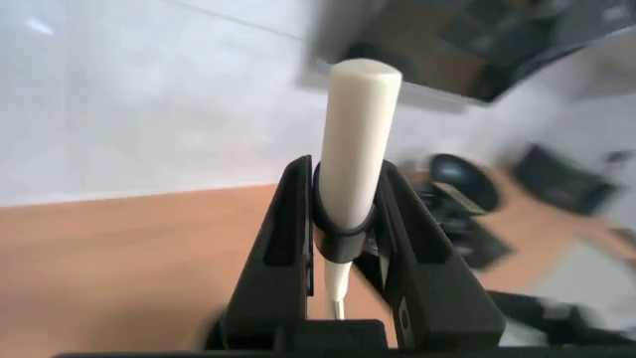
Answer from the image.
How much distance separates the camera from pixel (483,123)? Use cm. 142.3 centimetres
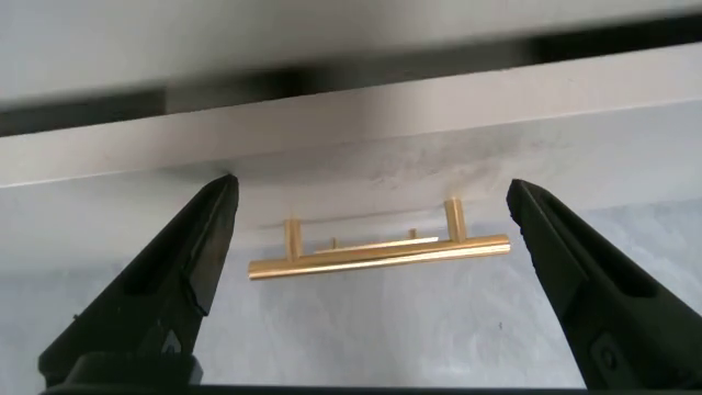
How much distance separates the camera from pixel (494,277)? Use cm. 61.0 centimetres
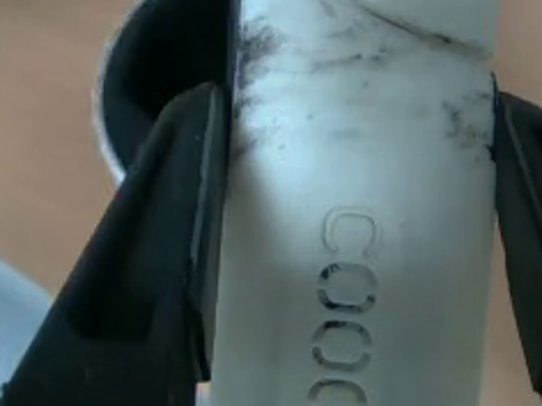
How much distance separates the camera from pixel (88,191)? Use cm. 49.2 centimetres
